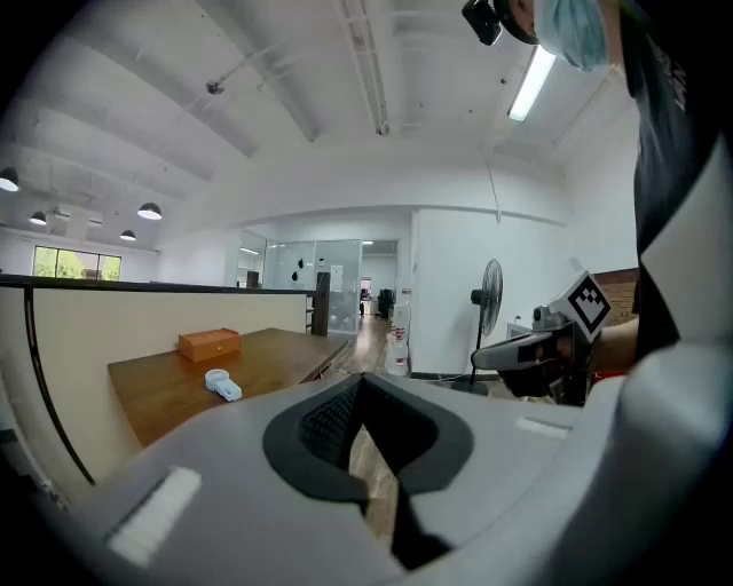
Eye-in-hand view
Seen from the camera, pixel x=213, y=330 lies at a depth of 0.69 m.
The nearer to the camera, of pixel x=207, y=345 and pixel x=241, y=164, is pixel x=207, y=345.
The photo places pixel x=312, y=228 at a depth of 4.31 m.
Comparing how far pixel x=441, y=310 and pixel x=347, y=291 are from the camera, the nearer is pixel x=441, y=310.
From the viewpoint of this photo, pixel x=477, y=276 is 1.82 m away.
distance from pixel x=312, y=228 to pixel x=441, y=310 is roughly 3.78 m
